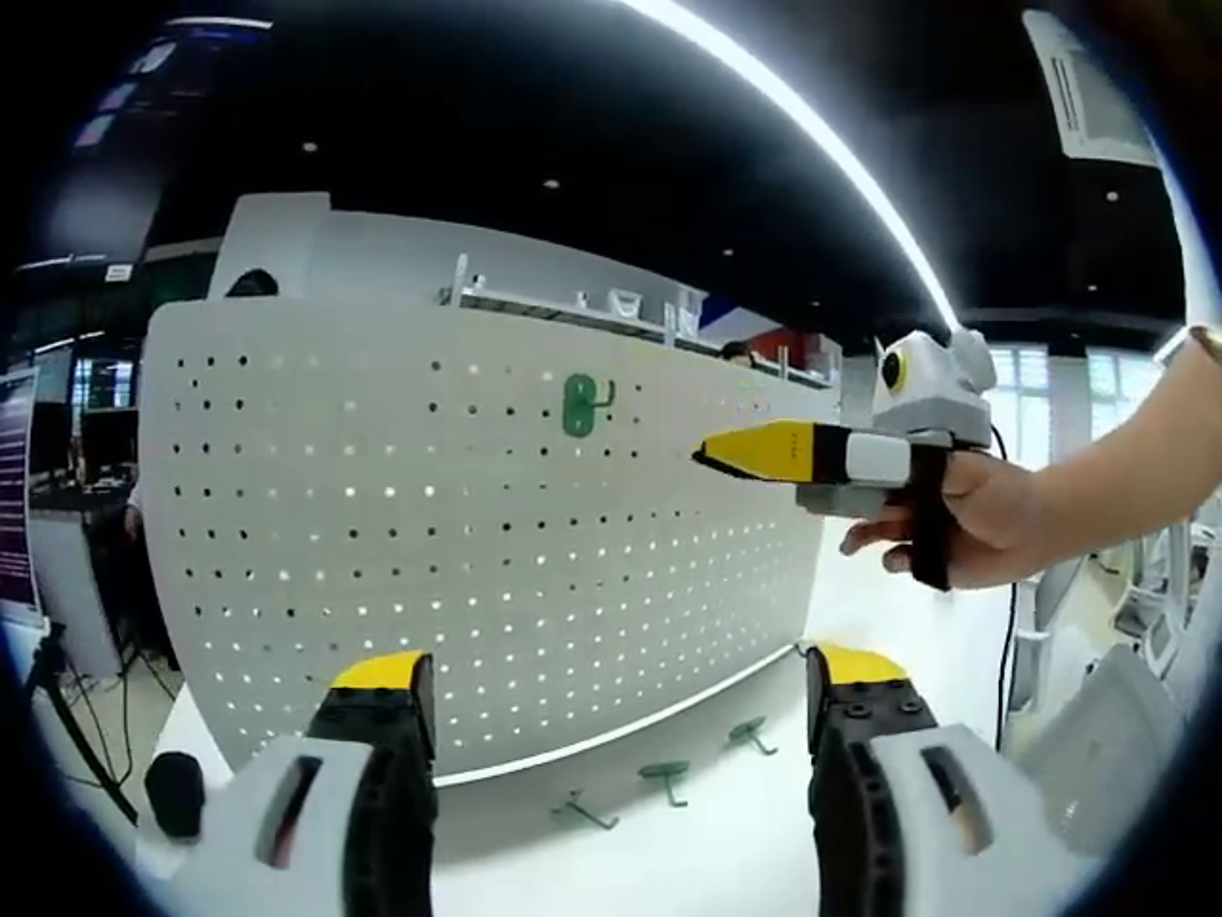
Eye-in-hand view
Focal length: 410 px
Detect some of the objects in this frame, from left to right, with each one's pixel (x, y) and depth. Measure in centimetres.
1. white pegboard: [522, 503]; 26.9 cm
2. green hook: [581, 405]; 28.7 cm
3. green hook: [669, 772]; 28.3 cm
4. green hook: [749, 730]; 33.8 cm

